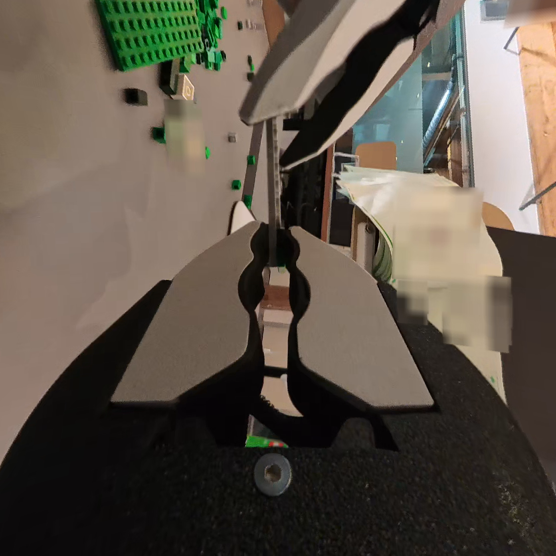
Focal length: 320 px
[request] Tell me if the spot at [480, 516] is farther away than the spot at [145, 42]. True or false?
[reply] false
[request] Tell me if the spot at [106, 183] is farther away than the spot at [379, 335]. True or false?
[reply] true
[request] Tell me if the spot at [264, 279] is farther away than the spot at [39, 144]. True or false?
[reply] true
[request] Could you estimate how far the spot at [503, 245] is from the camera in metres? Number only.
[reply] 0.444
